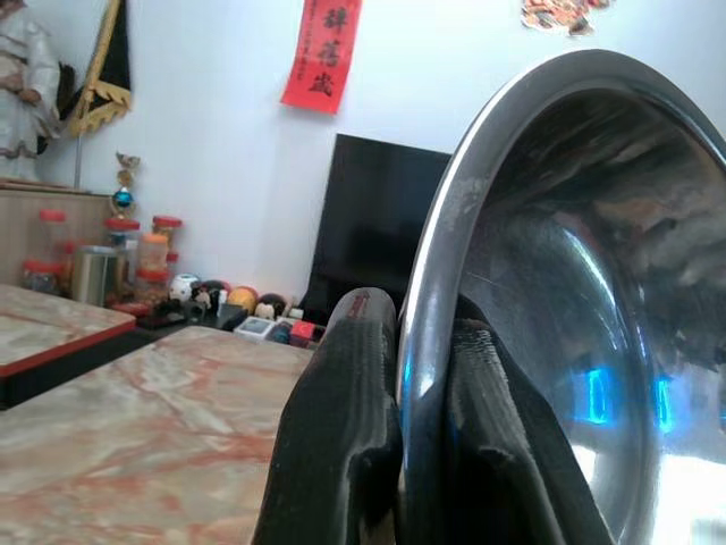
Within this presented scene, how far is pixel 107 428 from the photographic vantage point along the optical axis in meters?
0.55

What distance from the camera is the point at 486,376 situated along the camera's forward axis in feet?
0.21

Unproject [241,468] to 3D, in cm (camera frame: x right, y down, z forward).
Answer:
(-14.0, 21.8, 51.5)

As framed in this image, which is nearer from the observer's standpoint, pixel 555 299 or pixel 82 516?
pixel 555 299

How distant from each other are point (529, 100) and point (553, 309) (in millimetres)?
83

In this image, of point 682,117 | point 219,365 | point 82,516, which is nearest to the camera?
point 682,117

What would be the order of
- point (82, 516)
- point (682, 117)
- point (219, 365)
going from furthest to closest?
point (219, 365), point (82, 516), point (682, 117)

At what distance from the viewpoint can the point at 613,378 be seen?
0.539 ft

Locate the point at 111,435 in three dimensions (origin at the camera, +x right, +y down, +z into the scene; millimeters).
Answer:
(-296, 187, 533)

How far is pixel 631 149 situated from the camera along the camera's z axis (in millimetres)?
131

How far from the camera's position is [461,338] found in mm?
71

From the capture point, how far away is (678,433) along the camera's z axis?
0.17m

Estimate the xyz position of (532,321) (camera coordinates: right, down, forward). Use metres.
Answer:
(0.052, 0.015, 0.142)

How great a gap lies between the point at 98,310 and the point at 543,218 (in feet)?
3.37

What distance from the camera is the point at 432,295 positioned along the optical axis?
0.07m

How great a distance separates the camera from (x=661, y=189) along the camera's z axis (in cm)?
14.4

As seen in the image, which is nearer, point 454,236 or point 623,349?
point 454,236

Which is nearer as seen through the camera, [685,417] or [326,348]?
[326,348]

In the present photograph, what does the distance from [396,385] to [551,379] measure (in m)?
0.10

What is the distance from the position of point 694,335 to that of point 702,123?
0.07 metres

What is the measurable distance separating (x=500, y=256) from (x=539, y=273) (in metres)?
0.02

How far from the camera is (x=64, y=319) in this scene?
882mm

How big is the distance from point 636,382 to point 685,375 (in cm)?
1.7
